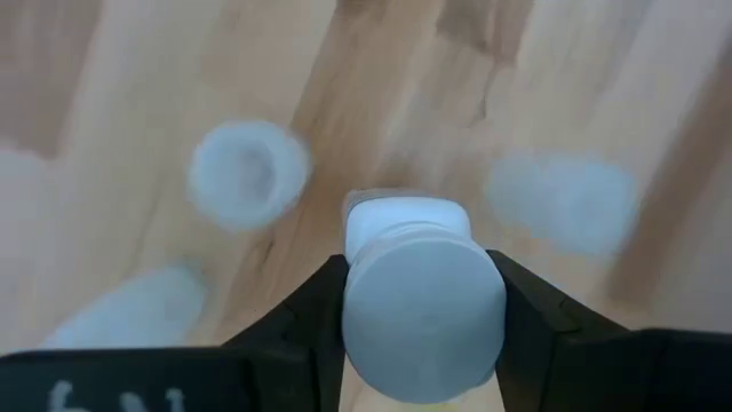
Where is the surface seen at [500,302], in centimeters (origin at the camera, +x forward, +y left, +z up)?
(8.3, -2.9, -2.1)

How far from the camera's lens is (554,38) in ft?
0.569

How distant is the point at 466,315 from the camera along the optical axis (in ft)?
0.277

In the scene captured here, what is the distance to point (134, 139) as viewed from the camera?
165mm

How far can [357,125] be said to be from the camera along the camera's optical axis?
172 millimetres

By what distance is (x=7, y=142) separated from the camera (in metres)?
0.161

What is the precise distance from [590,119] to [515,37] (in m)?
0.055

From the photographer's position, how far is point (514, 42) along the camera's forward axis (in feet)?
0.565

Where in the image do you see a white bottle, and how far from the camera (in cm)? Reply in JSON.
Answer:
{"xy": [422, 309], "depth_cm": 8.4}

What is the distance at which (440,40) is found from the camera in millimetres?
169

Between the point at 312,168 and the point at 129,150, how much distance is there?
8.2cm

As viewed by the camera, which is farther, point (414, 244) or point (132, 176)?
point (132, 176)

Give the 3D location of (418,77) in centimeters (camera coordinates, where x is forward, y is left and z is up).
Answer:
(17.1, -2.2, 6.1)

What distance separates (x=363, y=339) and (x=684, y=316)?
0.703 feet

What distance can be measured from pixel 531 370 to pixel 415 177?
0.391ft

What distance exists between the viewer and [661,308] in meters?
0.201

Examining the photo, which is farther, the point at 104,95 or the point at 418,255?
the point at 104,95

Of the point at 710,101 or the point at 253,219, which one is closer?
the point at 253,219
